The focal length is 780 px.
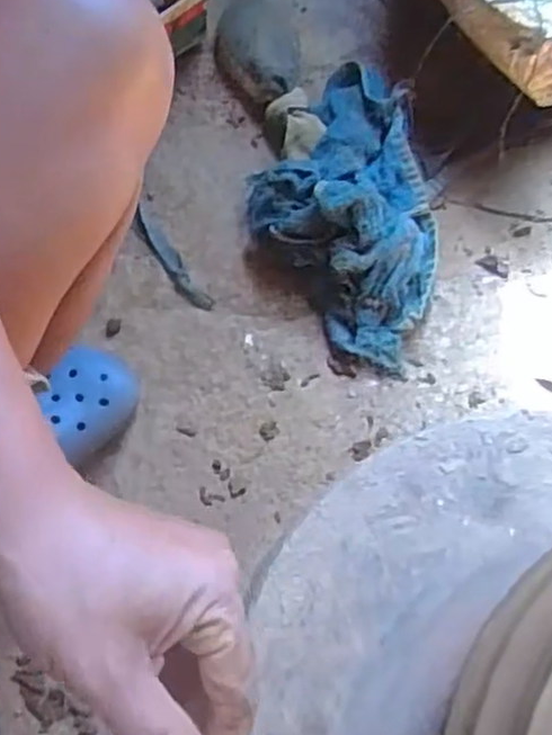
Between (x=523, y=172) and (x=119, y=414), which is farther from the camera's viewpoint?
(x=523, y=172)

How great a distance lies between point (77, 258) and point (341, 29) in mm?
589

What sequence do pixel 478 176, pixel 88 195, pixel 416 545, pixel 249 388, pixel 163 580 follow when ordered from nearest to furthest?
1. pixel 163 580
2. pixel 88 195
3. pixel 416 545
4. pixel 249 388
5. pixel 478 176

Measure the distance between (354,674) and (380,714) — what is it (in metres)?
0.02

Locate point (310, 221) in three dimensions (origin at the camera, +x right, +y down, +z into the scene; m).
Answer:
(0.028, -0.140, 0.731)

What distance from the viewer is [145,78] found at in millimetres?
379

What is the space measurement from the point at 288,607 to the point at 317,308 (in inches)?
15.13

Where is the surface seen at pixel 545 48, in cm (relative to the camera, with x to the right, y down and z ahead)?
(23.5, -28.9, 72.2)

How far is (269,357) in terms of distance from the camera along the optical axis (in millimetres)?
767

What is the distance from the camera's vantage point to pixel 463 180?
834mm

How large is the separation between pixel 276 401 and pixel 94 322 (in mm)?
193

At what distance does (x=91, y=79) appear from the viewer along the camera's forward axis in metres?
0.36

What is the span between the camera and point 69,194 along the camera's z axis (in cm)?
37.4

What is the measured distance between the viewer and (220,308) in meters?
0.77

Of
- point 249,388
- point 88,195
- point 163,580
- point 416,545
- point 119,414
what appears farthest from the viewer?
point 249,388

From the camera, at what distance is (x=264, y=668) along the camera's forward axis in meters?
0.45

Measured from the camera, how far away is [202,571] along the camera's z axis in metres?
0.30

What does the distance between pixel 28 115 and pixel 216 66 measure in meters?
0.51

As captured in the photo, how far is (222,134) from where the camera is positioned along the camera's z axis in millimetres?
814

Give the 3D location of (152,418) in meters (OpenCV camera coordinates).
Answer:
(-0.122, 0.046, 0.737)

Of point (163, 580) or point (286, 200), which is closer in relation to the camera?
point (163, 580)

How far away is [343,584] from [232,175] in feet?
1.55

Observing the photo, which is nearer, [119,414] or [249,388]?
[119,414]
